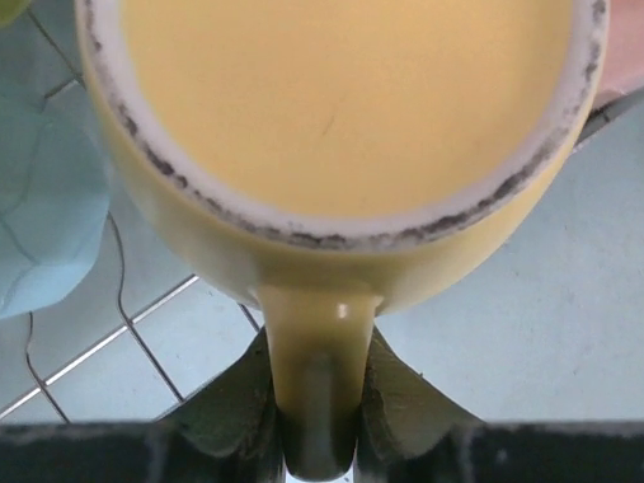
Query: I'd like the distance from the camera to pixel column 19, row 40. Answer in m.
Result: 0.200
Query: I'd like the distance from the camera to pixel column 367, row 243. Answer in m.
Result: 0.074
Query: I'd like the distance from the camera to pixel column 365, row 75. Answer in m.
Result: 0.078
